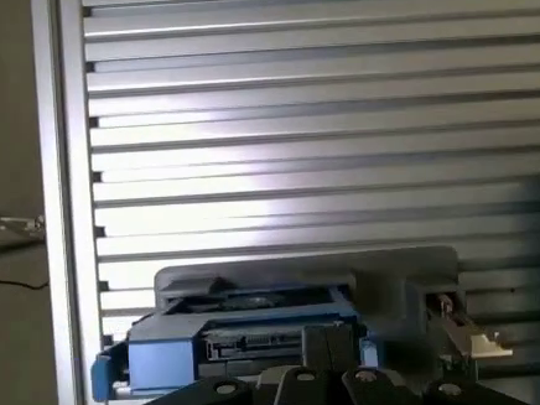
Input: Identify the one closer to the camera: point (x=188, y=180) or the disk seen at (x=244, y=336).
Output: the disk seen at (x=244, y=336)
Input: Distance of point (x=17, y=47) from the lens? Use mm.
Output: ~1279 mm
Input: Tell me how far it is between point (x=188, y=180) and the disk seen at (x=244, y=336). Use mm.
Output: ~179 mm
Input: How long would a straight line from point (x=258, y=344) to point (x=4, y=197) be? Use mm.
Output: ~1282 mm
Input: How far is point (x=349, y=306) located from point (x=17, y=47)? Use mm.
Output: ~1329 mm
Input: I need to know: is point (x=258, y=344) over 96 mm from the camera? Reply YES or NO.
Output: YES
Input: Roughly how far is point (x=213, y=35) from point (x=512, y=302) in the actual scene? Use mm.
Output: ~292 mm
